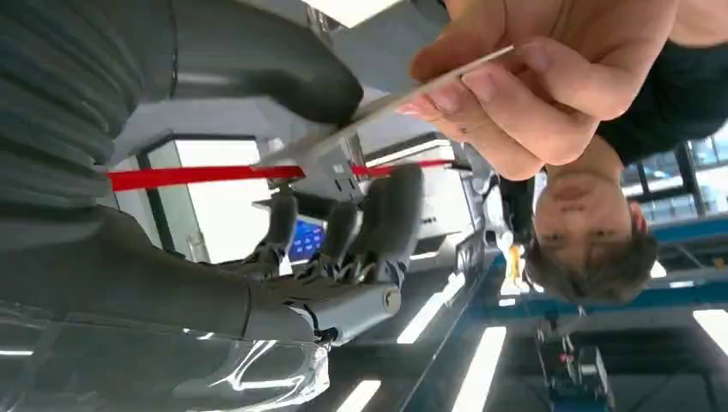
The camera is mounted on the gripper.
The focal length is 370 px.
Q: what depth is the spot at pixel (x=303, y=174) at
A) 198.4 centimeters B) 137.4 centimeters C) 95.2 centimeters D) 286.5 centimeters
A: B) 137.4 centimeters
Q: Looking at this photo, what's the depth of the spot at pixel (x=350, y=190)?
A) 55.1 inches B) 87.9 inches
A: A) 55.1 inches
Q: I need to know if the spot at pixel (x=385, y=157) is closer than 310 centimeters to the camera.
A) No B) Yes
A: A) No
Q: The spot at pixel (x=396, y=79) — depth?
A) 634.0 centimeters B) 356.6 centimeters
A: B) 356.6 centimeters
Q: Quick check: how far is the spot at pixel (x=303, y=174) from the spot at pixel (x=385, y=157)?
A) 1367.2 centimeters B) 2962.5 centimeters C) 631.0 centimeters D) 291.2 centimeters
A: C) 631.0 centimeters
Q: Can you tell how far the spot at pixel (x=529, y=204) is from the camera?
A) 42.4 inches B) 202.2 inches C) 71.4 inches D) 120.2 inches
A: C) 71.4 inches
